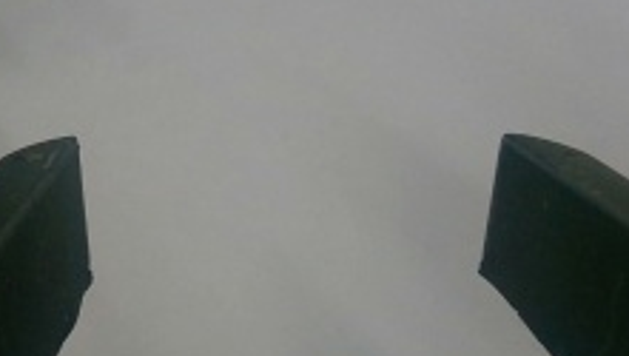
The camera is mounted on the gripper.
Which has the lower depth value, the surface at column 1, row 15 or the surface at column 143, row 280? the surface at column 143, row 280
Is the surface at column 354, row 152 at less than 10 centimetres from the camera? no
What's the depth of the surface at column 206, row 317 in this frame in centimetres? 21.1 centimetres
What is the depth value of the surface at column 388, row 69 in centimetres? 24.9 centimetres
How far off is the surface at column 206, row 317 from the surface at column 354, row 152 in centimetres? 8.1 centimetres
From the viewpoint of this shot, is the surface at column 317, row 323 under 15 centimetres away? no
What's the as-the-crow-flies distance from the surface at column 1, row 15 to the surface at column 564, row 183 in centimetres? 31.5 centimetres
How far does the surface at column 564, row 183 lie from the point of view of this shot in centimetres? 9.1 centimetres
